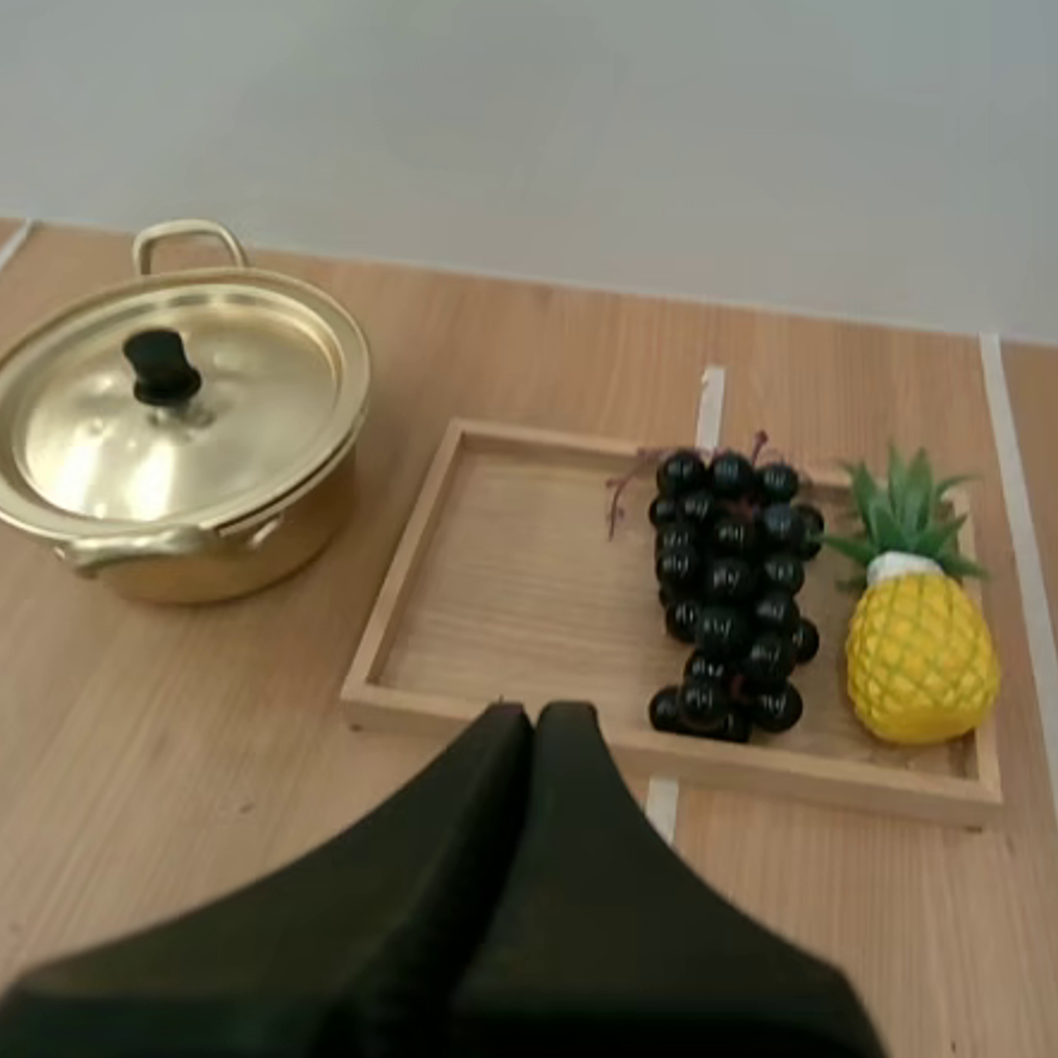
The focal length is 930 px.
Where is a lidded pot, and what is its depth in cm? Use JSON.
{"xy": [161, 450], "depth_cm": 37.8}
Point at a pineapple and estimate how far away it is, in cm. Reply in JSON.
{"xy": [920, 657], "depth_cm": 34.4}
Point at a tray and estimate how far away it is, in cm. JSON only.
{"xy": [519, 593], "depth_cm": 42.0}
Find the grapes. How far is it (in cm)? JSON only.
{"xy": [729, 593], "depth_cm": 37.0}
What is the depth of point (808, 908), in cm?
34.5
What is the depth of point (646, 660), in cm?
40.1
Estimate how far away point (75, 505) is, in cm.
36.5
